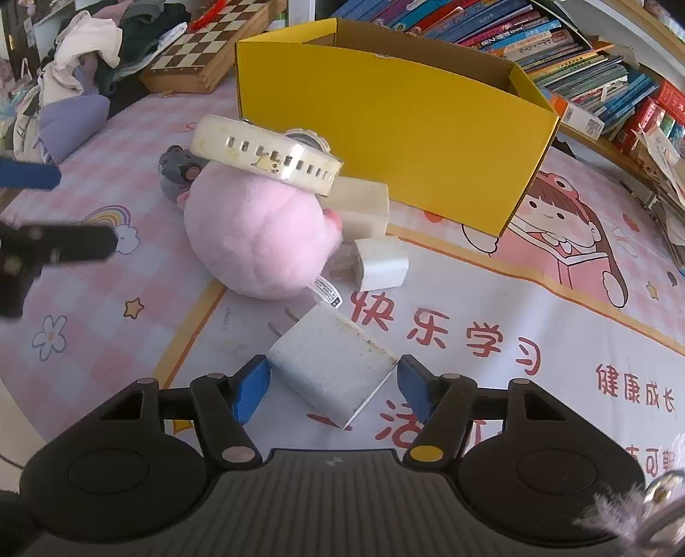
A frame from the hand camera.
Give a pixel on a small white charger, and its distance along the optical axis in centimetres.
<381, 265>, 18.2 centimetres
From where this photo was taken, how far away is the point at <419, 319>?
19.1 centimetres
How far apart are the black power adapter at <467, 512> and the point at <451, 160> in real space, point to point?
This image doesn't seem to have a black power adapter in it.
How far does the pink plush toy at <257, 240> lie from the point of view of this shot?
14.0 centimetres
